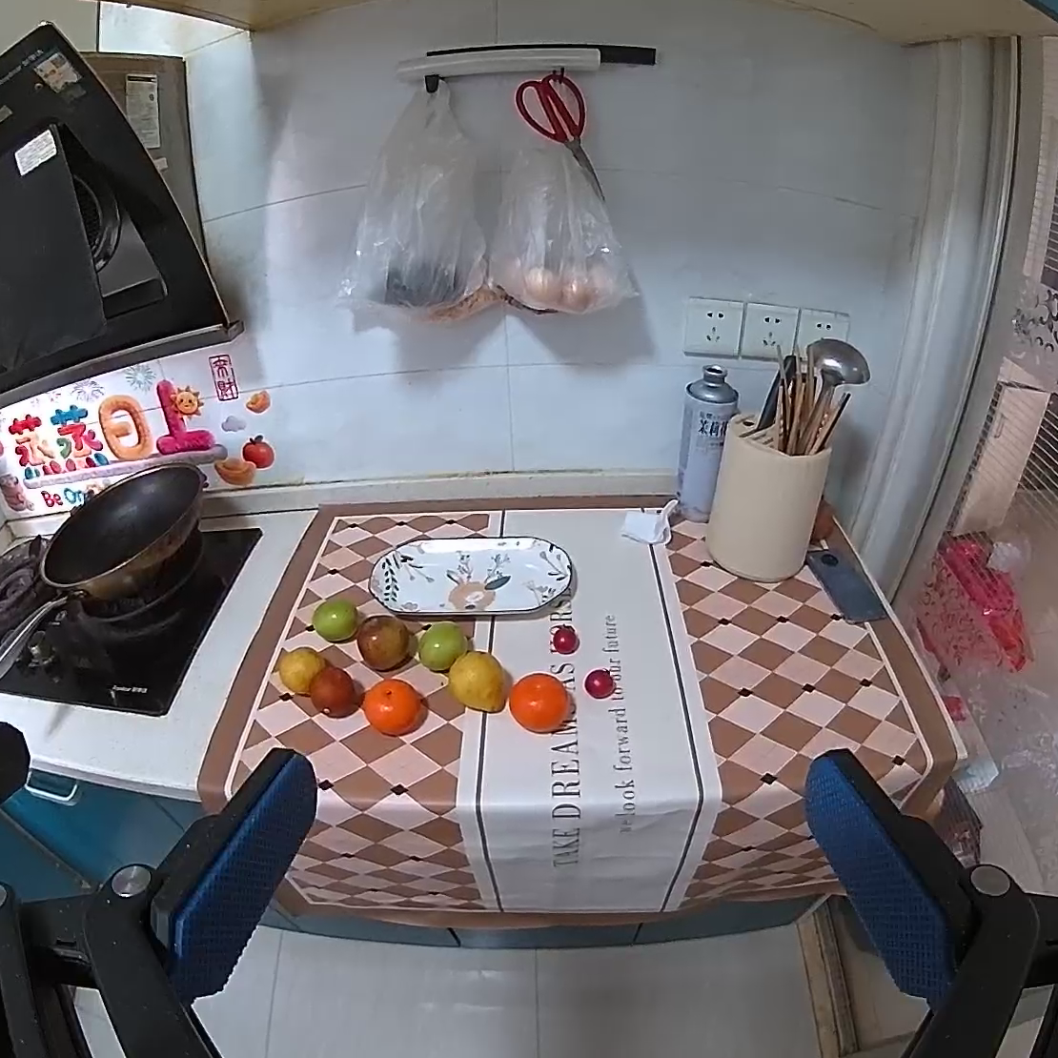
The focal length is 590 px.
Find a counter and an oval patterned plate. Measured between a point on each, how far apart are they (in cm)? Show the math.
Counter: pixel (278, 557), depth ≈ 88.4 cm
Oval patterned plate: pixel (472, 577), depth ≈ 82.9 cm
Offset in the image plane ≈ 33.6 cm
Depth offset = 88.4 − 82.9 = 5.5 cm
Distance = √(offset in the image plane² + depth offset²) = √(33.6² + 5.5²) = 34.0 cm
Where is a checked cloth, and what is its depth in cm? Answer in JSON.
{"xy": [765, 681], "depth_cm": 68.6}
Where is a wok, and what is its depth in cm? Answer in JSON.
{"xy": [127, 529], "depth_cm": 81.1}
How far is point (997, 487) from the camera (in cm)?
67.7
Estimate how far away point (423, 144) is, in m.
0.57
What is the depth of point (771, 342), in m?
0.83
